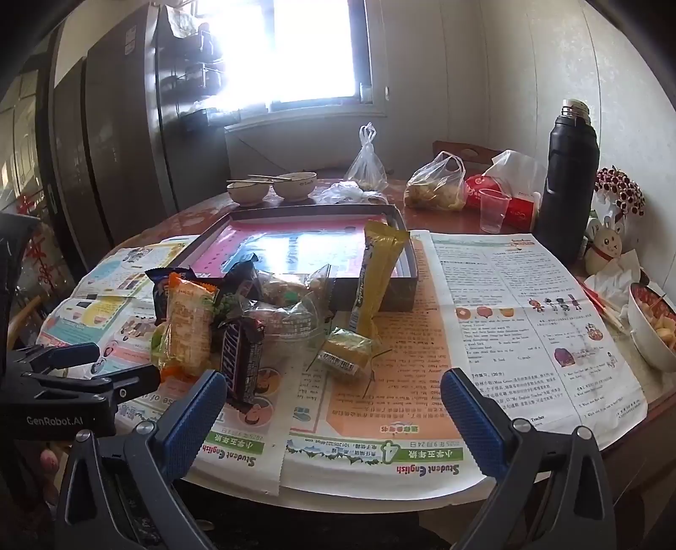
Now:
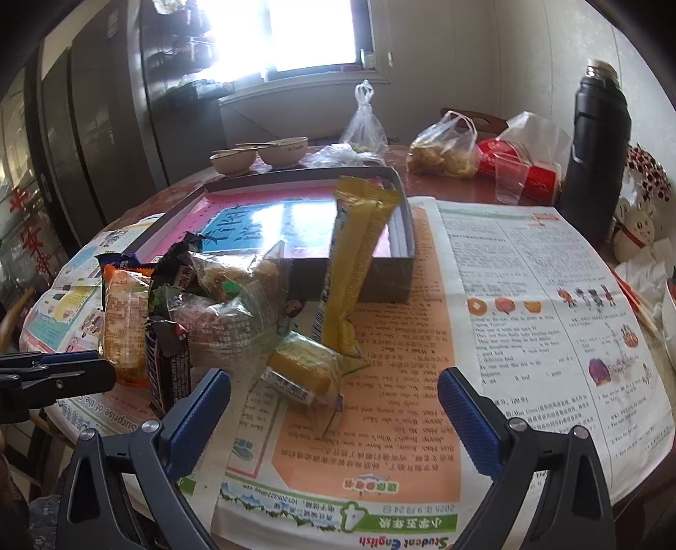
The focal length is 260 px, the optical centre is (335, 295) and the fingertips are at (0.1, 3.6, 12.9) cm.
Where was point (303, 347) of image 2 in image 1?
[347, 337]
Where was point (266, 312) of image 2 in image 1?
[318, 314]
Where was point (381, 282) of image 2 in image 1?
[394, 296]
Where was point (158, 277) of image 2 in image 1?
[223, 288]
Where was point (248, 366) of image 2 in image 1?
[304, 353]
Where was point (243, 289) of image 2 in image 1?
[305, 297]
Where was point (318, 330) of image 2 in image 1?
[354, 327]
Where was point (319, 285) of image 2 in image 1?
[351, 297]
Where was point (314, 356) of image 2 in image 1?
[355, 342]
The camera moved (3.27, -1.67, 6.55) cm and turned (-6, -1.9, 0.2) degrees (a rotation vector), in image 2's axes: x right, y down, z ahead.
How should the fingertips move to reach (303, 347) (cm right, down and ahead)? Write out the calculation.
In image 1: (347, 337)
Lens distortion: small
Without the rotation = (347, 337) rotated by (6, 1.9, -0.2) degrees = (356, 309)
Shift in x = 356 − 303 = 53 px
Pixels from centre = 356 − 335 = 21 px
Depth = (focal length × move right − pixels from centre × move ahead) / shift = (260 × 3.27 − 21 × 6.55) / 53 = (850.2 − 137.55) / 53 = 712.65 / 53 = 13.4 cm
Right of the camera = (x − centre x) × depth / focal length = (303 − 335) × 13.4 / 260 = -1.6 cm
Down from the camera = (y − centre y) × depth / focal length = (347 − 295) × 13.4 / 260 = 2.7 cm
Offset = (right, down, depth) − fingertips = (-1.6, 2.7, 13.4) − (0.1, 3.6, 12.9) = (-1.7, -0.9, 0.5) cm
Would closing now pinch that exact spot? maybe
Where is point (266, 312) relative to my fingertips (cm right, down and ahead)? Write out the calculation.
In image 1: (318, 314)
Lens distortion: small
Without the rotation = (318, 314) rotated by (6, 1.9, -0.2) degrees = (327, 287)
Shift in x = 327 − 266 = 61 px
Pixels from centre = 327 − 335 = -8 px
Depth = (focal length × move right − pixels from centre × move ahead) / shift = (260 × 3.27 − (-8) × 6.55) / 61 = (850.2 − (-52.4)) / 61 = 902.6 / 61 = 14.8 cm
Right of the camera = (x − centre x) × depth / focal length = (266 − 335) × 14.8 / 260 = -3.9 cm
Down from the camera = (y − centre y) × depth / focal length = (312 − 295) × 14.8 / 260 = 1.0 cm
Offset = (right, down, depth) − fingertips = (-3.9, 1.0, 14.8) − (0.1, 3.6, 12.9) = (-4.0, -2.6, 1.9) cm
Would closing now pinch that exact spot? no
